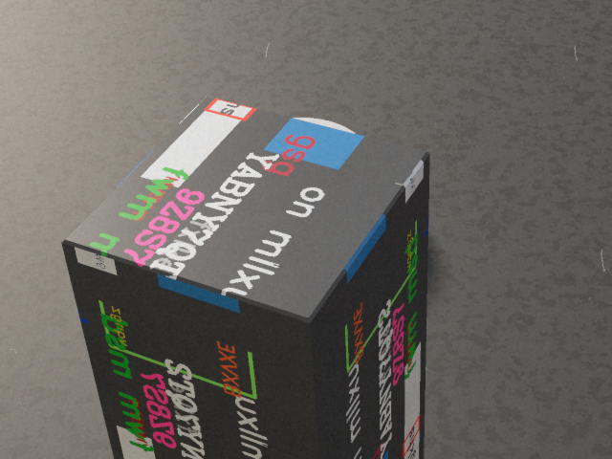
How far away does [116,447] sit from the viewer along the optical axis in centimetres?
36.5

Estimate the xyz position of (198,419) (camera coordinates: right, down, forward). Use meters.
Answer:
(-0.030, 0.054, 0.334)

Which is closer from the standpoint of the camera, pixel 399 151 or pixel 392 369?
pixel 399 151

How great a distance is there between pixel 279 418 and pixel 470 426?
0.22m

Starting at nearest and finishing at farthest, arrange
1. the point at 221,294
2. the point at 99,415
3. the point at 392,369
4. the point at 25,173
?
the point at 221,294 < the point at 392,369 < the point at 99,415 < the point at 25,173

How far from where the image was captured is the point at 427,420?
1.717ft

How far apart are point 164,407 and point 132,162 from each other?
0.36 meters

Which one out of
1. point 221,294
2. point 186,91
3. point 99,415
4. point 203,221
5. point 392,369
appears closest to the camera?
point 221,294

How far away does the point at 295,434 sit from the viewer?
0.32 meters

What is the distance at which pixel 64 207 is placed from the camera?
2.143 ft

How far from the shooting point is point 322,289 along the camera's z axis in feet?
0.96

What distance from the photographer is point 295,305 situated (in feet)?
0.95

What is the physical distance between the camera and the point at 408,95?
721 mm

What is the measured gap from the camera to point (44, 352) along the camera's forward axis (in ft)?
1.86

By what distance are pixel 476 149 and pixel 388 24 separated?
15.0cm

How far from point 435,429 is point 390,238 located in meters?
0.22

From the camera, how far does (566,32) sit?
766mm

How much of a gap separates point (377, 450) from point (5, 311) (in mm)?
286

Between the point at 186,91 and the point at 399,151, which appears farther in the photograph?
the point at 186,91

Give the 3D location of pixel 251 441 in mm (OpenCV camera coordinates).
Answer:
(-15, 59, 328)

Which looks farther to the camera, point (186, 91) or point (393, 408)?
point (186, 91)

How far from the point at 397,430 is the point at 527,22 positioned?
0.46 m

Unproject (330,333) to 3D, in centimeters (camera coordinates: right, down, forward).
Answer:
(0.6, 2.6, 30.0)
